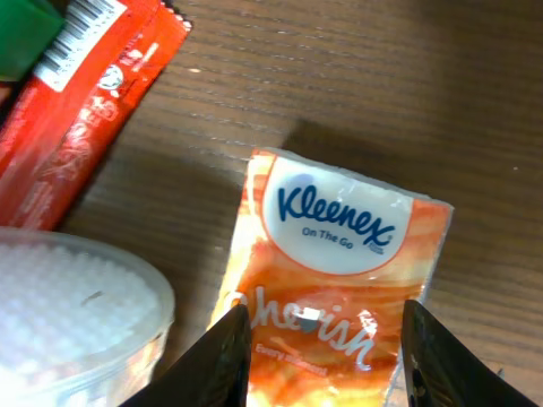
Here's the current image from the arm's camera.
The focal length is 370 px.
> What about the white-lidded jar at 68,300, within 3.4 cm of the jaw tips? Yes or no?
No
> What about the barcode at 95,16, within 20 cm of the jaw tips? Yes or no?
Yes
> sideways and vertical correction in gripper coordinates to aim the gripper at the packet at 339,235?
0.5 cm right and 2.6 cm up
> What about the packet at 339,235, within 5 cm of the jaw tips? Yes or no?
Yes
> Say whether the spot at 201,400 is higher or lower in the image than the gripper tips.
Lower
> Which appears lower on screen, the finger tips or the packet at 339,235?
The finger tips
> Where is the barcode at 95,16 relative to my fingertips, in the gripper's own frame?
6.7 cm left, 7.6 cm up and 4.9 cm forward
